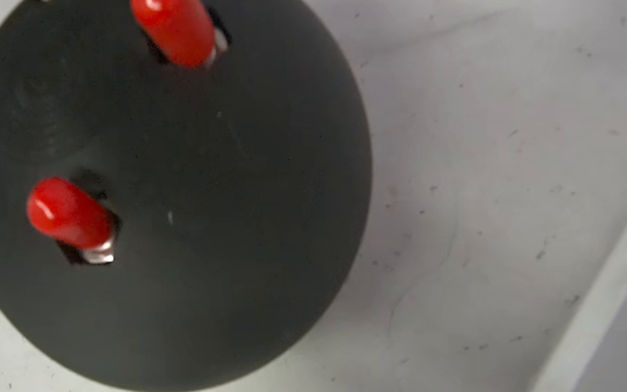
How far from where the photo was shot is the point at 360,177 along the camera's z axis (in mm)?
123

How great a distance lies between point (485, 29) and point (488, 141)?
42 mm

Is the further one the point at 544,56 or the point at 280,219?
the point at 544,56

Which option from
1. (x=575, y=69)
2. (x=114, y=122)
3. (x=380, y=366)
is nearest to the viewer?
(x=114, y=122)

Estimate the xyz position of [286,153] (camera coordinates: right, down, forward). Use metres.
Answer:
(-0.007, -0.008, 0.106)

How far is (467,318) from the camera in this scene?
0.600 feet

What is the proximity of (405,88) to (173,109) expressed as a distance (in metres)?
0.133

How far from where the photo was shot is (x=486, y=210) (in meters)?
0.193

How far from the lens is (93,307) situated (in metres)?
0.094

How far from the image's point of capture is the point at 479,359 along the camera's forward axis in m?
0.179

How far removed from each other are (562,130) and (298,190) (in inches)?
4.92

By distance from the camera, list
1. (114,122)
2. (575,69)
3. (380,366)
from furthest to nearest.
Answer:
(575,69) > (380,366) > (114,122)

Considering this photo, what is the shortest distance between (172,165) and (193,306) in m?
0.028

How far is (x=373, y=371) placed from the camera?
7.10 inches

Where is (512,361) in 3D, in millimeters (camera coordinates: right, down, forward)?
(61, 51, 177)

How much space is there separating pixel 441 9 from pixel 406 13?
13 millimetres

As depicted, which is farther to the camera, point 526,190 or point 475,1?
point 475,1

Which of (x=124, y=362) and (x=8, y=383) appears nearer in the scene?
(x=124, y=362)

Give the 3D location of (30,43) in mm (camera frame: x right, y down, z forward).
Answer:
(-60, -31, 96)

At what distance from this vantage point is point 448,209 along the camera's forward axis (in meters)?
0.195

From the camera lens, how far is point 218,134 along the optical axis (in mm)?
96

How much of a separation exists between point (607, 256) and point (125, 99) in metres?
0.160

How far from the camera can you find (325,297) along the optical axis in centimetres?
11.6
